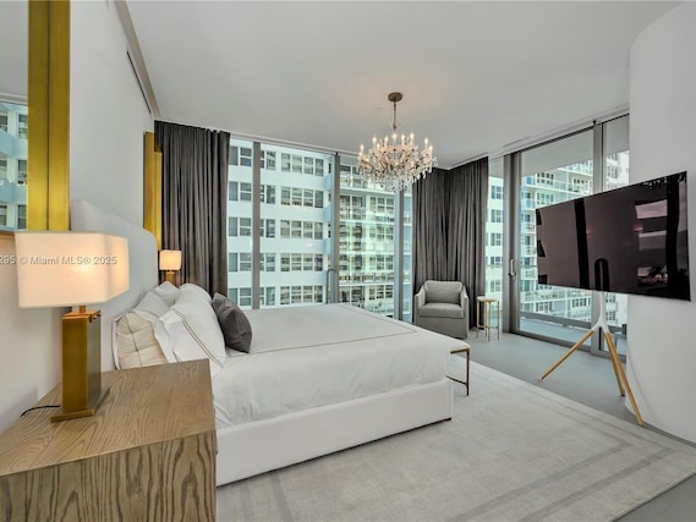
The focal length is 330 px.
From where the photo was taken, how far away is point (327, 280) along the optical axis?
5.28m

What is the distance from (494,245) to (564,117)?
2.15 metres

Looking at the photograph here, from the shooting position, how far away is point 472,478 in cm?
182

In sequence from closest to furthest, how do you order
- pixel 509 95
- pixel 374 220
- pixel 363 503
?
pixel 363 503 → pixel 509 95 → pixel 374 220

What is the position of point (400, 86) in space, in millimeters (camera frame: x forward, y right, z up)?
(3249, 522, 1739)

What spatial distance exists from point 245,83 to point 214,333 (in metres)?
2.57

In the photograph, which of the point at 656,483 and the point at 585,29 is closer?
the point at 656,483

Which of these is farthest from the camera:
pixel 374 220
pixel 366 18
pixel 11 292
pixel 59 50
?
pixel 374 220

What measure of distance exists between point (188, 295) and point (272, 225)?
263 centimetres

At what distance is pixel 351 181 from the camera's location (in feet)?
17.9

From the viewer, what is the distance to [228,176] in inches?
180

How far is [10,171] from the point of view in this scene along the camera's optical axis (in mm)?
1141

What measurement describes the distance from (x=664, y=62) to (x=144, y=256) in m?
4.25

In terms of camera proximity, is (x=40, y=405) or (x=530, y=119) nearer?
(x=40, y=405)

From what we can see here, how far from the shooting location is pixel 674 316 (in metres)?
2.32

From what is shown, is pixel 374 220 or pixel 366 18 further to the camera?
pixel 374 220

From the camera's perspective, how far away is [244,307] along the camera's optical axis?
4.82 m

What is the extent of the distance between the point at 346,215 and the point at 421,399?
3.59m

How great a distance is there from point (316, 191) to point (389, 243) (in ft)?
5.34

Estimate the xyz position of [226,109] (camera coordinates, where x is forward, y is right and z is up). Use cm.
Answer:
(380, -140, 176)

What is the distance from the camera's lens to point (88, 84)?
1801 millimetres

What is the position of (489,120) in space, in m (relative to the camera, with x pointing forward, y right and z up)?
(4.05, 1.76, 1.75)

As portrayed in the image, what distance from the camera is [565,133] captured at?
4.35 metres
